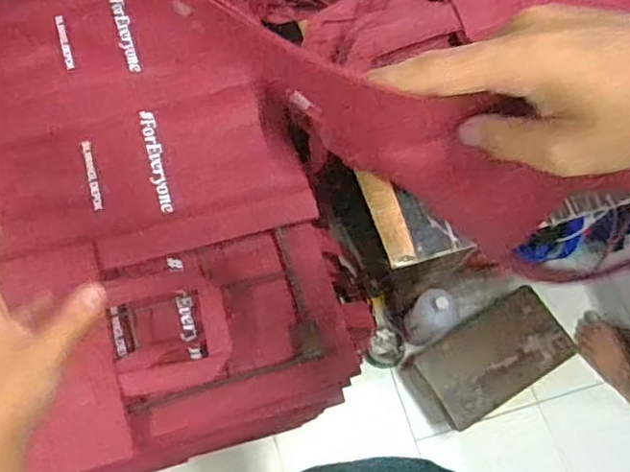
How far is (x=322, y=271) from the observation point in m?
0.77

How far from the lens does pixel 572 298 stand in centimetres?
156.5

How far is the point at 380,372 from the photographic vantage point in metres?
1.50

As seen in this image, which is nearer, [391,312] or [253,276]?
[253,276]

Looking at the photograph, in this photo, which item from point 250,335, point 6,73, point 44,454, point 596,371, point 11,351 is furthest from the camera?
point 596,371

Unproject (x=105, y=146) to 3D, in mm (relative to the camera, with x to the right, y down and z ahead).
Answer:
(-268, -115, 800)

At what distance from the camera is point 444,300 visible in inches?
53.45

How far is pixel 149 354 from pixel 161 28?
1.443 feet

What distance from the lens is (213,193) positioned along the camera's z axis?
788 millimetres

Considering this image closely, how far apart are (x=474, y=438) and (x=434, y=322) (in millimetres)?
387

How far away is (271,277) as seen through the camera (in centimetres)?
77.0

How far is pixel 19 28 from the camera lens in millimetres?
852

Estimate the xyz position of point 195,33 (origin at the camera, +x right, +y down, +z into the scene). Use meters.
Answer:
(-0.161, -0.274, 0.850)

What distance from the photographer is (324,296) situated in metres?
0.75

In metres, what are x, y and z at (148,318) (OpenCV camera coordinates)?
(-0.198, 0.098, 0.747)

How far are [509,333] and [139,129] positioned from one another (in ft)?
3.24

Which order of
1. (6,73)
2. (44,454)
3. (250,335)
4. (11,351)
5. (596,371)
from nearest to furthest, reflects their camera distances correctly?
(11,351), (44,454), (250,335), (6,73), (596,371)

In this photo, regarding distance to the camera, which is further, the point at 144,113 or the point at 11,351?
the point at 144,113

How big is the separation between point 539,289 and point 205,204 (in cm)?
98.4

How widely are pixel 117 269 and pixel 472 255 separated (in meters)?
0.92

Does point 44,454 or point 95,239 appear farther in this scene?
point 95,239

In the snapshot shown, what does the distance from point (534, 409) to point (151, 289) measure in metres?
1.10

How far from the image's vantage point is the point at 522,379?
141.6 cm
